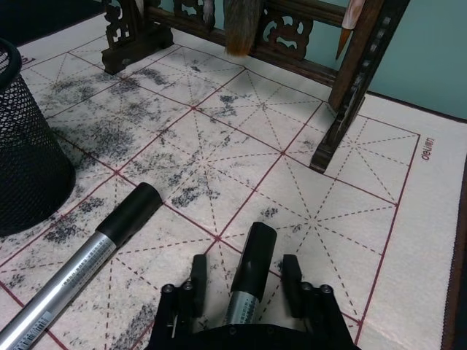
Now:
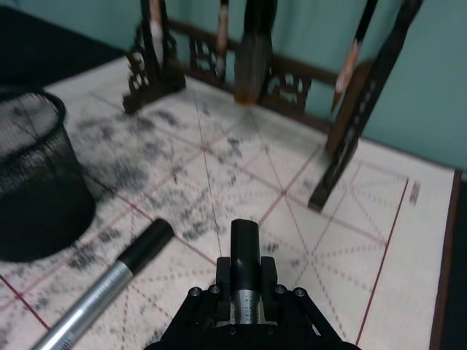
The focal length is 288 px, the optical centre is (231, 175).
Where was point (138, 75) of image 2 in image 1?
[117, 27]
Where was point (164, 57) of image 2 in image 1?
[144, 4]
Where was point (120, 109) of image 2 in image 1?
[100, 68]
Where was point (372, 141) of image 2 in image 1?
[380, 95]
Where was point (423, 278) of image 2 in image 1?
[437, 240]
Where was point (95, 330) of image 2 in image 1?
[76, 307]
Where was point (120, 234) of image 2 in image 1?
[101, 202]
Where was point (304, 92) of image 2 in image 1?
[305, 37]
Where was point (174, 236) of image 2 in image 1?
[162, 203]
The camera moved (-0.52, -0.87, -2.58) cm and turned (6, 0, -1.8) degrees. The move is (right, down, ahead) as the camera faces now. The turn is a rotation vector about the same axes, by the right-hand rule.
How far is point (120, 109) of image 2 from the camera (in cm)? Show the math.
In image 1: (100, 68)
Lens distortion: small
Without the rotation = (100, 68) rotated by (-6, 0, 1.8) degrees = (107, 97)
Parallax in x = 107 - 120 = -13 px
Pixels from centre = 107 - 231 = -124 px
Depth = (focal length * move right - pixels from centre * move ahead) / parallax = (288 * (-0.52) - (-124) * (-2.58)) / (-13) = (-149.76 - 319.92) / (-13) = -469.68 / (-13) = 36.1 cm
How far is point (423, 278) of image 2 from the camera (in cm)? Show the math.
In image 1: (437, 240)
Lens distortion: small
Without the rotation = (437, 240) rotated by (-6, 0, 1.8) degrees = (441, 279)
Parallax in x = 441 - 423 = 18 px
Pixels from centre = 441 - 231 = 210 px
Depth = (focal length * move right - pixels from centre * move ahead) / parallax = (288 * (-0.52) - 210 * (-2.58)) / 18 = (-149.76 - (-541.8)) / 18 = 392.04 / 18 = 21.8 cm
